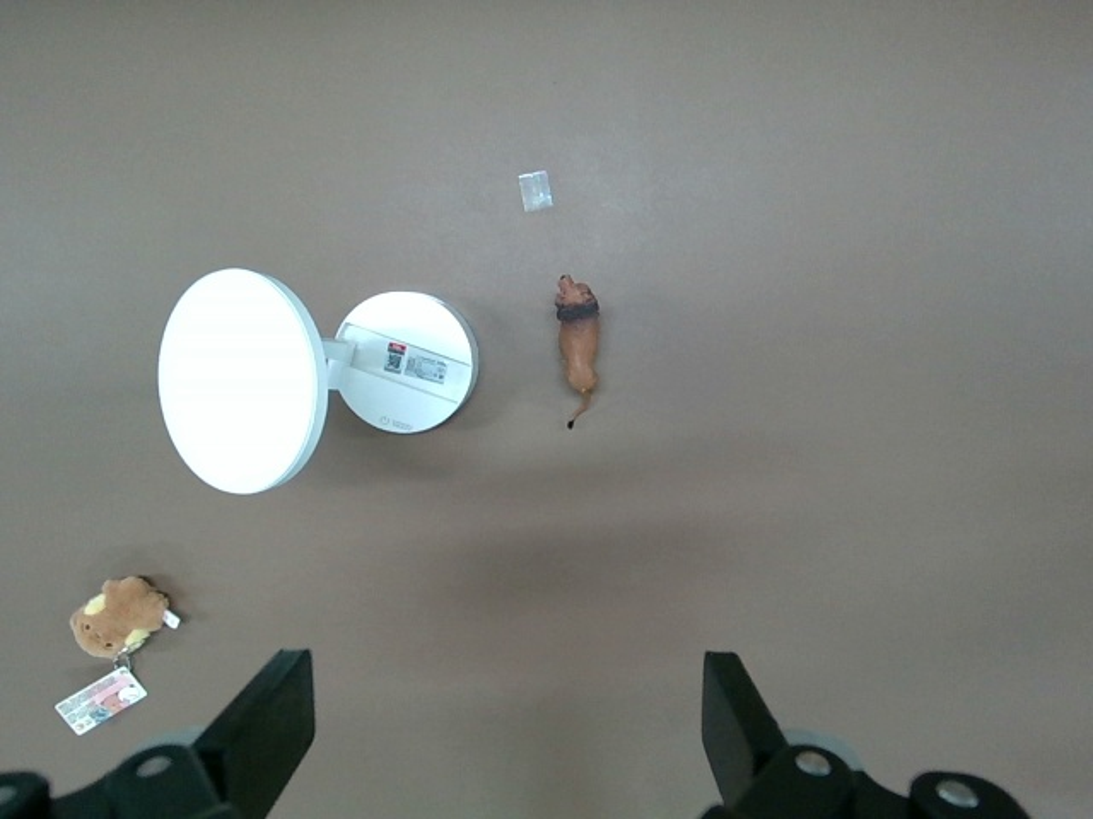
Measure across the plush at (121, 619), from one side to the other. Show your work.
Real span ≈ 5.6 cm
Edge pixels: (99, 596), (143, 642)
Apparent span = sqrt((143 - 99)^2 + (642 - 596)^2) = 64 px
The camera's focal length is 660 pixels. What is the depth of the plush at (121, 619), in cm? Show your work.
Distance from the camera = focal length * real span / apparent span = 660 * 5.6 / 64 = 57.7 cm
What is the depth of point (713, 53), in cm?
53.3
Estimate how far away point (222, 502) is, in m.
0.606
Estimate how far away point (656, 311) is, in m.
0.567
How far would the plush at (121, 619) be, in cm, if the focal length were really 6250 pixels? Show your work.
Distance from the camera = focal length * real span / apparent span = 6250 * 5.6 / 64 = 546.9 cm
